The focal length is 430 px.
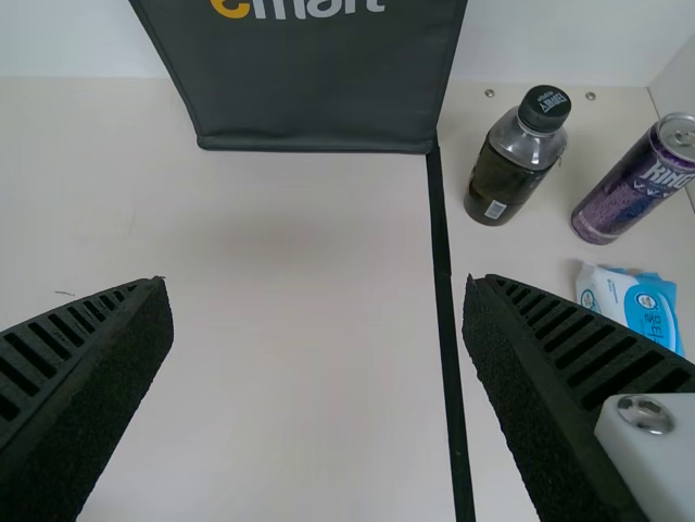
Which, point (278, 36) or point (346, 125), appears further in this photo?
point (346, 125)

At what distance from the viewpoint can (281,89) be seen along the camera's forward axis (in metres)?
0.47

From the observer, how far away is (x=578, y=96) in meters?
0.60

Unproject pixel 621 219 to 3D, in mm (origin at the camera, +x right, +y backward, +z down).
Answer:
(288, -445, -44)

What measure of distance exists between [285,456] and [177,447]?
0.333 feet

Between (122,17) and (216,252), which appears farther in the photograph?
(122,17)

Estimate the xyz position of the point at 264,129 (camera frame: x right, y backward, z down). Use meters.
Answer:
(-0.103, -0.524, -0.160)

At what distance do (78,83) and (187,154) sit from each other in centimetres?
21.2

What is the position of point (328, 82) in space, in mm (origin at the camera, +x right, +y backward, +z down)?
(-21, -457, -191)

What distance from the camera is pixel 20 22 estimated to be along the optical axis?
52.6 cm

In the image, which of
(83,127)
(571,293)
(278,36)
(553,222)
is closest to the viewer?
(278,36)

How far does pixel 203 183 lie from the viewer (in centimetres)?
52.4

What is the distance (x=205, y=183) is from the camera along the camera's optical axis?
0.52 m

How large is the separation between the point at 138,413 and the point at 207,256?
17.5cm

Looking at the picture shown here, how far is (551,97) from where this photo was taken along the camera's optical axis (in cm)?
37.0

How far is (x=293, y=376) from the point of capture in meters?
0.43

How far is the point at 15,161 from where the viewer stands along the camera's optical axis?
0.53 metres

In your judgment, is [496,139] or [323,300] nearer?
[496,139]

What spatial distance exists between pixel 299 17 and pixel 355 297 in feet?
0.92

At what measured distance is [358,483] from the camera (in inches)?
15.28

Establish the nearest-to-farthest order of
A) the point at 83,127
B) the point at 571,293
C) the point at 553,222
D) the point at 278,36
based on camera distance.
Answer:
the point at 278,36, the point at 571,293, the point at 553,222, the point at 83,127

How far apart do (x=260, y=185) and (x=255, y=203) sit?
1.07 inches

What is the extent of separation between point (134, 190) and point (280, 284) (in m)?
0.22
